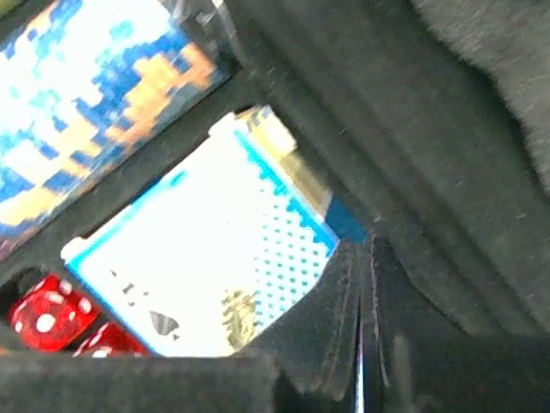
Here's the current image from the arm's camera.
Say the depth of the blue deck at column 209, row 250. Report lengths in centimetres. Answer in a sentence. The camera is separated from the blue deck at column 209, row 250 by 17.0 centimetres.
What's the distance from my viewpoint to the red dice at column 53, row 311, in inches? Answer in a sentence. From where the picture was taken, the red dice at column 53, row 311 is about 7.2 inches away.
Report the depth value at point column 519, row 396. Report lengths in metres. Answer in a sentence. In camera coordinates, point column 519, row 396 has a depth of 0.031 metres.
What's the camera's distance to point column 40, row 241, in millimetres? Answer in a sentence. Looking through the camera, point column 40, row 241 is about 177 millimetres away.
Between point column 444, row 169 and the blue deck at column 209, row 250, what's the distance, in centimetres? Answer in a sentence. The straight-line distance between point column 444, row 169 and the blue deck at column 209, row 250 is 7.0 centimetres.
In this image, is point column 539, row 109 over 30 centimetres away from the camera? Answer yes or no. No
